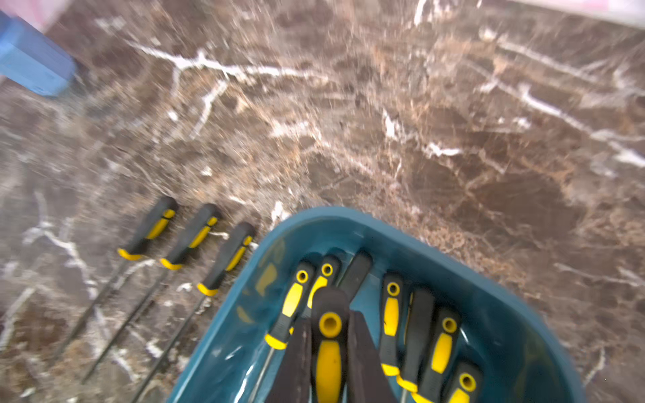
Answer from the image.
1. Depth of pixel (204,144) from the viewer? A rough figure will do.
Roughly 9 inches.
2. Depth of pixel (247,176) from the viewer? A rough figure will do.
Roughly 9 inches.
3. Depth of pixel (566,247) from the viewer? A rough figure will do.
Roughly 6 inches.
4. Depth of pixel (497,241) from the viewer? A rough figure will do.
Roughly 7 inches.
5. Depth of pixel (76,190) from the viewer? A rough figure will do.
Roughly 10 inches.
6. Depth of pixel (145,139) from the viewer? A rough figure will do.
Roughly 10 inches.
